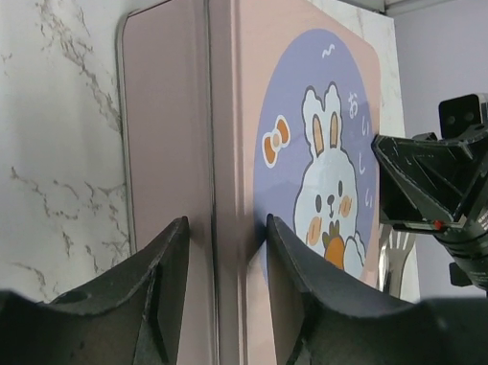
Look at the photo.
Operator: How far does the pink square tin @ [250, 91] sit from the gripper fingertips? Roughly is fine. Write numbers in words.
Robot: fifty-three millimetres
